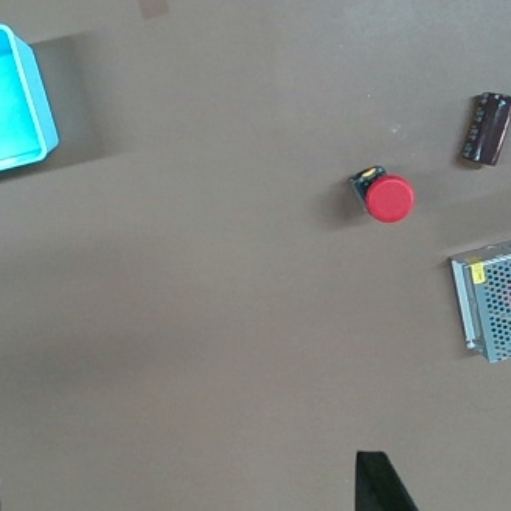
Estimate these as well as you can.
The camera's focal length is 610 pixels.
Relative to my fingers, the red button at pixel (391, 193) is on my right.
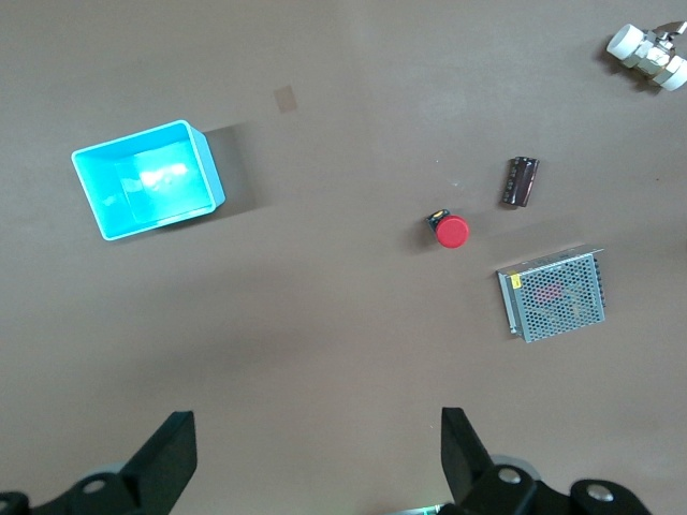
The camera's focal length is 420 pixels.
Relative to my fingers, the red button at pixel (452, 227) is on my right.
